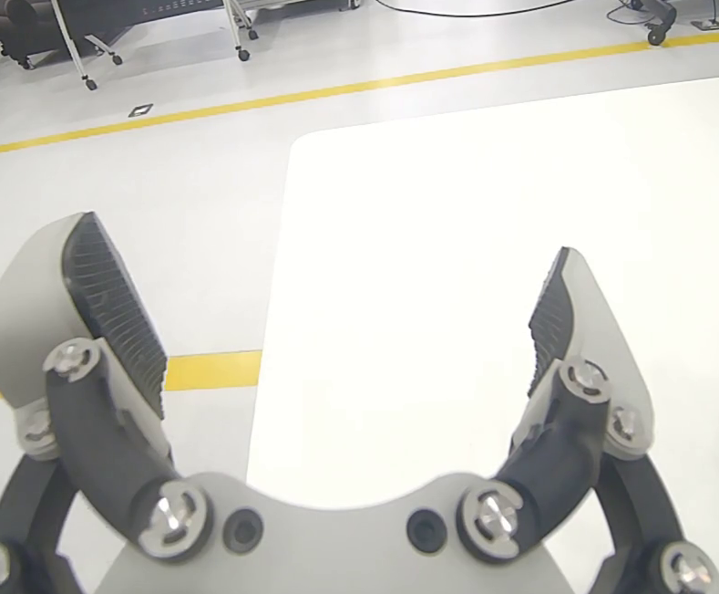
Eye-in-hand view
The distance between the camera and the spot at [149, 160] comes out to 6 feet.
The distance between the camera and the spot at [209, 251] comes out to 5 feet.
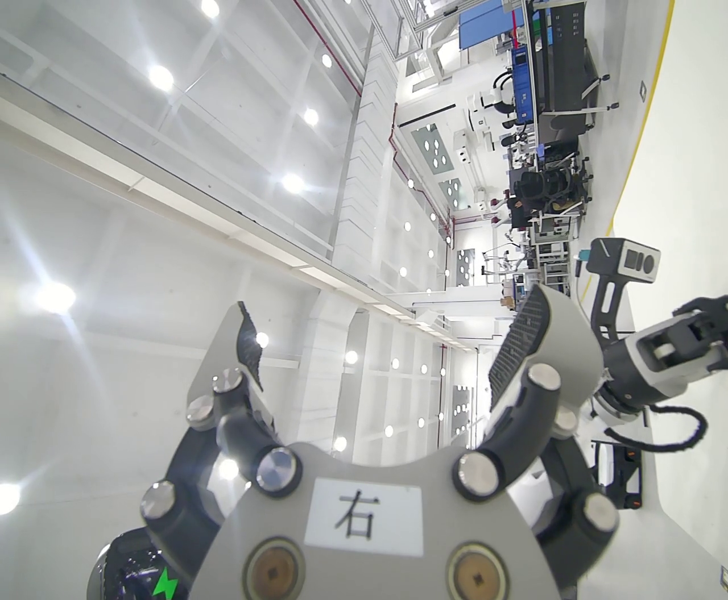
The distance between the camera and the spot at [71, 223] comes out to 8 feet.
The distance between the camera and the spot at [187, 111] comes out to 11 feet.
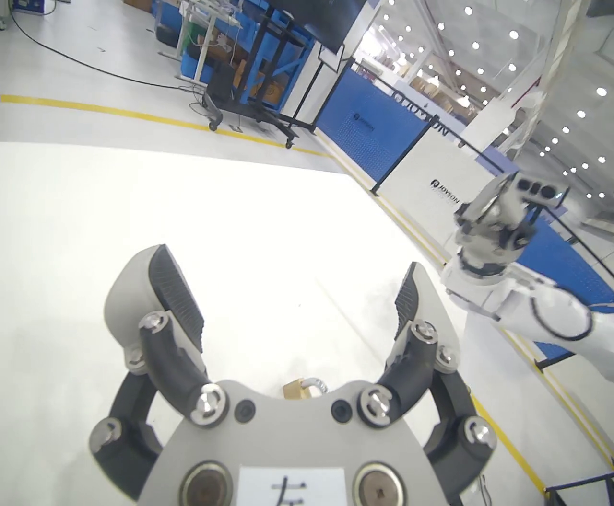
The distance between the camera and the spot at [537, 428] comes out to 6 feet.
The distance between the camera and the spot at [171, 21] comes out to 11 feet.
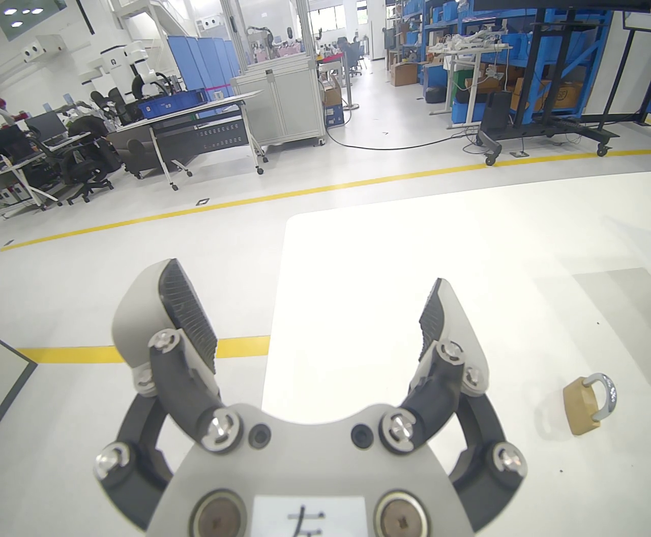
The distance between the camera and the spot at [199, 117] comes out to 9 feet.
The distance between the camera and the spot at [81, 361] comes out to 4 feet.
